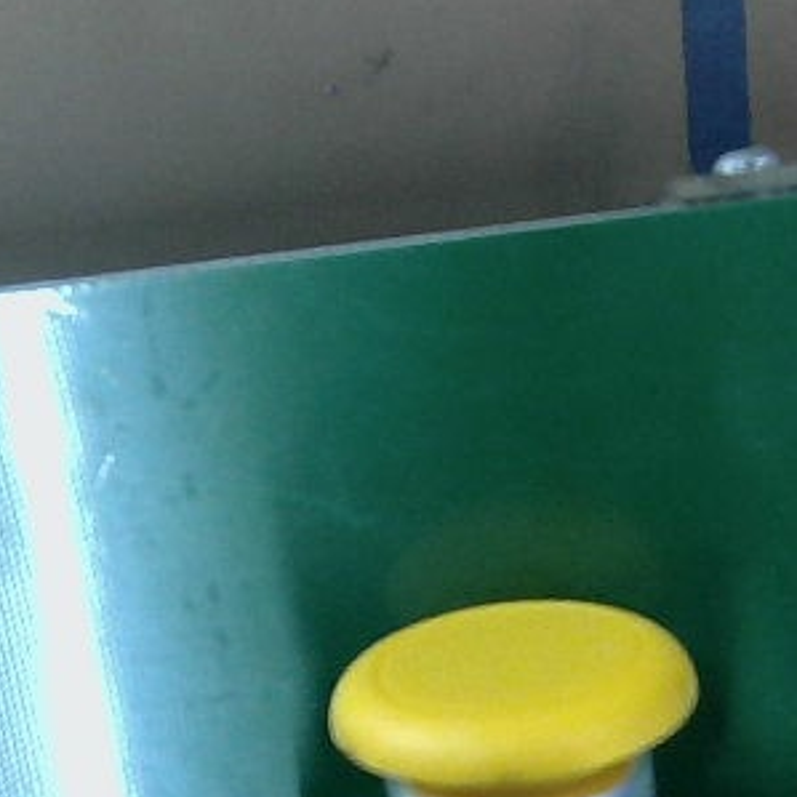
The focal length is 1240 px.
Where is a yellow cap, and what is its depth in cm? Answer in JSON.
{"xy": [499, 707], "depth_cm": 13.3}
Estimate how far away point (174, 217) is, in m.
0.216
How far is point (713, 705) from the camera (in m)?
0.156
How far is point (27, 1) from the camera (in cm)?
21.1
